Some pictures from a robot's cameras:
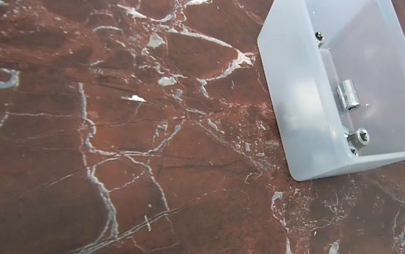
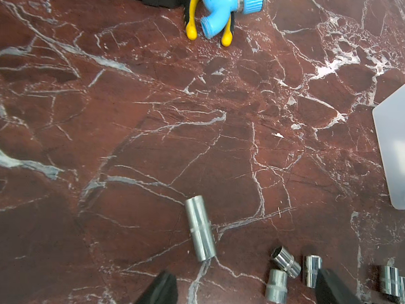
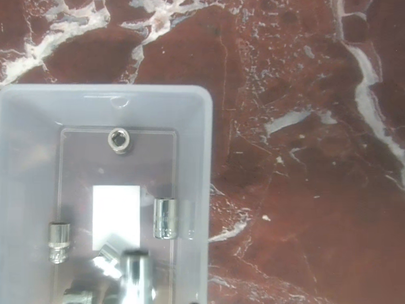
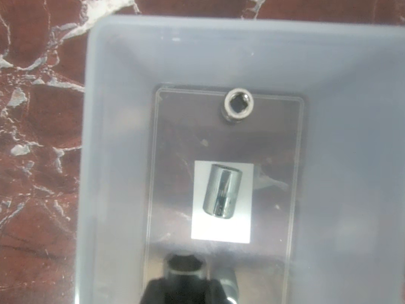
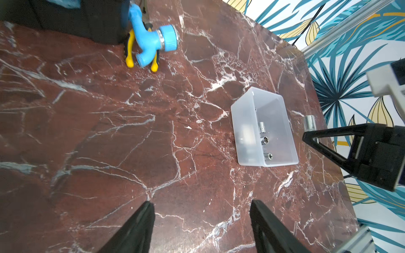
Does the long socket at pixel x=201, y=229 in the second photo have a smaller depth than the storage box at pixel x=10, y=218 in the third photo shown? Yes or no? no
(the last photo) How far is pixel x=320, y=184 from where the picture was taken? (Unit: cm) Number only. 45
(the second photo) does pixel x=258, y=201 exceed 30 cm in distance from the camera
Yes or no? no
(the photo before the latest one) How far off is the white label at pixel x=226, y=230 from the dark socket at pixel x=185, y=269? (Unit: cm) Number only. 7
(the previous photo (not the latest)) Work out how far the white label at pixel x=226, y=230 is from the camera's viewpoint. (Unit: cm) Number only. 16
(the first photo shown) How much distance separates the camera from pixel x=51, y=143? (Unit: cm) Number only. 18
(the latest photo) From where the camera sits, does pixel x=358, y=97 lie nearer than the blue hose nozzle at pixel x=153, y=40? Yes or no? no
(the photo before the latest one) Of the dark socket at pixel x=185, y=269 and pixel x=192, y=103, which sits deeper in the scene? pixel x=192, y=103
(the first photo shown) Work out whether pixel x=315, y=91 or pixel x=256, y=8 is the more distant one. pixel x=256, y=8
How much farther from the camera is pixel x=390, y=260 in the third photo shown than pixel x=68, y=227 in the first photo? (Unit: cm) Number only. 6
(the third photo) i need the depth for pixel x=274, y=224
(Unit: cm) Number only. 21
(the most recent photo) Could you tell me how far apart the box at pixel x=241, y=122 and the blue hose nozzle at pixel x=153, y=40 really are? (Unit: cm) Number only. 22
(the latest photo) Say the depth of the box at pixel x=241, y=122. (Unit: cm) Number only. 30
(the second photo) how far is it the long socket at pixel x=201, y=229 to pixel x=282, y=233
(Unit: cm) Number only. 8
